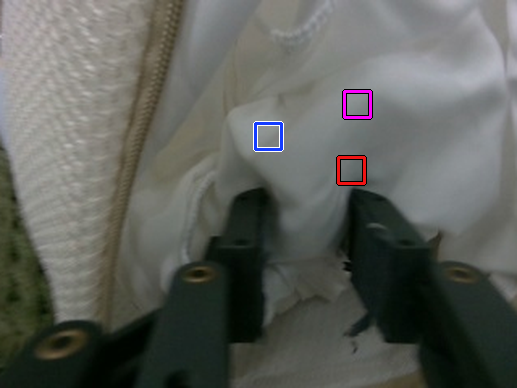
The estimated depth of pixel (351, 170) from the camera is 9.2 centimetres.
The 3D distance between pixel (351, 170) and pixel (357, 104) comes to 1.7 centimetres.
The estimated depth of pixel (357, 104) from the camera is 8.5 centimetres.
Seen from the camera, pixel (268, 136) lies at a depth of 8.9 centimetres.
